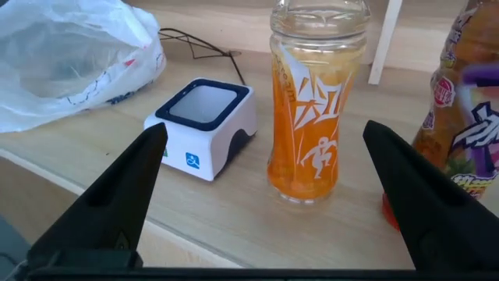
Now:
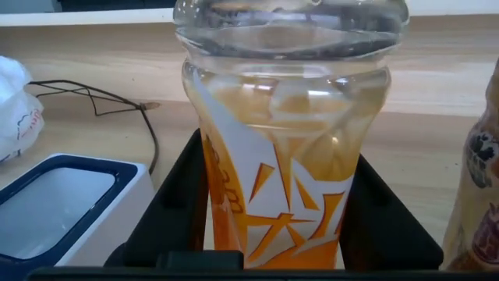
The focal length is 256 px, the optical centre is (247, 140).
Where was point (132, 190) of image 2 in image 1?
[246, 101]
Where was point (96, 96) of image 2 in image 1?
[193, 43]
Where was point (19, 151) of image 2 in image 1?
[152, 79]
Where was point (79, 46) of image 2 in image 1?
[182, 0]
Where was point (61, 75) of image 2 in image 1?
[169, 24]
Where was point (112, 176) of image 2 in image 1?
[235, 92]
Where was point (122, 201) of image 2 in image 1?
[242, 105]
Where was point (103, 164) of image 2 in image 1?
[227, 86]
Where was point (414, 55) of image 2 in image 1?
hidden
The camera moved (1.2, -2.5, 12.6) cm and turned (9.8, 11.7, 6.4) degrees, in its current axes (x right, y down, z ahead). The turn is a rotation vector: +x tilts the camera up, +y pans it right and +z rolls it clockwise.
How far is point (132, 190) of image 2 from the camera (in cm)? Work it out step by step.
Same point in image 1: (246, 101)
Lens distortion: small
Corrected for the turn = (246, 101) rotated by (-9.8, -11.7, -6.4) degrees = (191, 148)
Parallax in x = 191 - 132 = 59 px
Pixels from centre = 191 - 247 = -56 px
Depth = (focal length × move right - pixels from centre × move ahead) / parallax = (256 × 1.2 - (-56) × 12.6) / 59 = (307.2 - (-705.6)) / 59 = 1012.8 / 59 = 17.2 cm
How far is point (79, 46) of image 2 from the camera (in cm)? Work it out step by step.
Same point in image 1: (182, 0)
Lens distortion: small
Corrected for the turn = (182, 0) rotated by (-9.8, -11.7, -6.4) degrees = (116, 55)
Parallax in x = 116 - 79 = 37 px
Pixels from centre = 116 - 247 = -131 px
Depth = (focal length × move right - pixels from centre × move ahead) / parallax = (256 × 1.2 - (-131) × 12.6) / 37 = (307.2 - (-1650.6)) / 37 = 1957.8 / 37 = 52.9 cm
